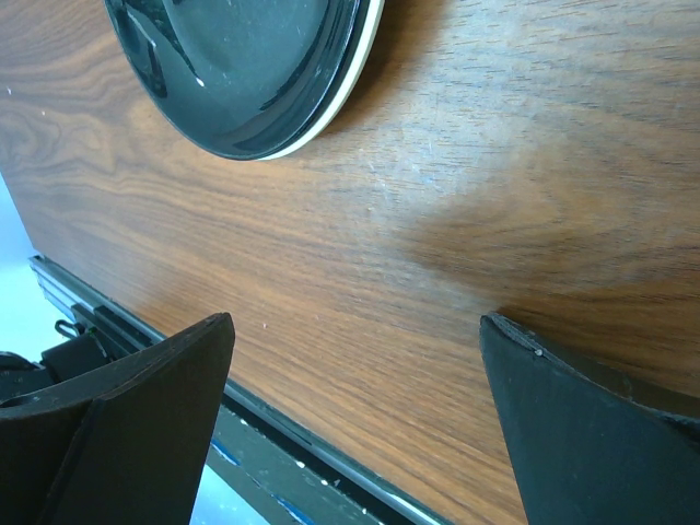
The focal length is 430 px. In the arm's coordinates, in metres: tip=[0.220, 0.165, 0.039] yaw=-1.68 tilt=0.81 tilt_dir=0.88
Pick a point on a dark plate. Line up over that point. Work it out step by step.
Dark plate: at (241, 66)
Going straight down, the gripper lands at: (406, 288)
Error right in the picture ≈ -0.060 m
Error up in the picture ≈ 0.080 m
Picture right, in the arm's axes = (cos(yaw), sin(yaw)) = (cos(-1.68), sin(-1.68)) = (-0.109, -0.994)
Picture up, in the arm's axes = (-sin(yaw), cos(yaw)) = (0.994, -0.109)
Move = error right × picture right + error up × picture up = -0.060 × (-0.109, -0.994) + 0.080 × (0.994, -0.109) = (0.086, 0.051) m
New position = tip + move = (0.220, 0.165) + (0.086, 0.051) = (0.306, 0.216) m
Distance to move = √(0.086² + 0.051²) = 0.100 m
Lined up already (within 0.02 m)? 0.100 ≥ 0.02, so no
